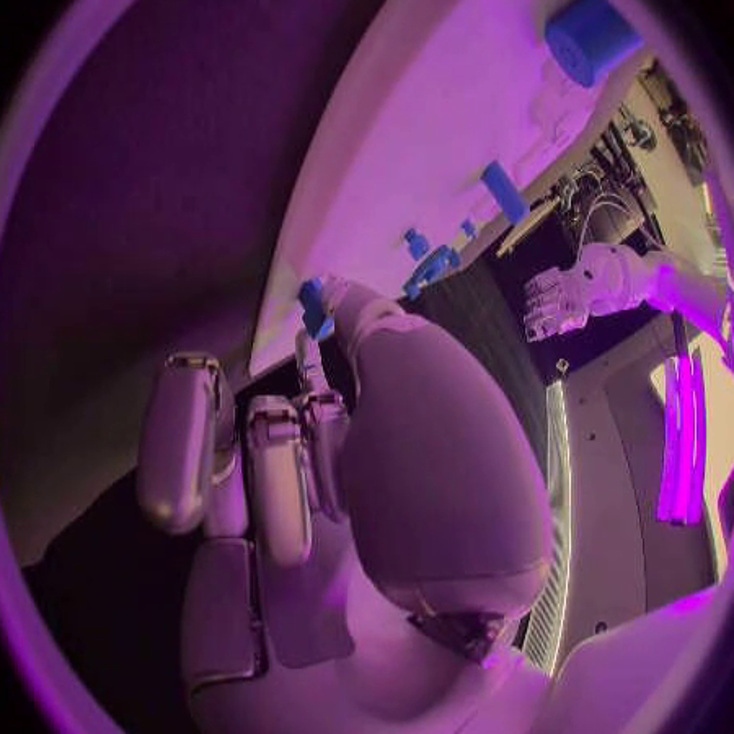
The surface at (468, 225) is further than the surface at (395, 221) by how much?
5 inches
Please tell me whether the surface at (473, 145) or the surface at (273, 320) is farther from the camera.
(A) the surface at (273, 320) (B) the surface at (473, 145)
A
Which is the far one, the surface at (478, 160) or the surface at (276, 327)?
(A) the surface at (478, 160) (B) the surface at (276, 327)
B
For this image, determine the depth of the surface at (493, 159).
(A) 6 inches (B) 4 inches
B
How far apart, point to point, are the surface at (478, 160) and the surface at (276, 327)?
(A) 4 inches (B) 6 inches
B
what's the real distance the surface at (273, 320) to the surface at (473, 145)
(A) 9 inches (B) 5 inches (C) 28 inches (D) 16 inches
B
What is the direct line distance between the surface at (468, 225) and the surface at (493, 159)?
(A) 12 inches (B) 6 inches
B
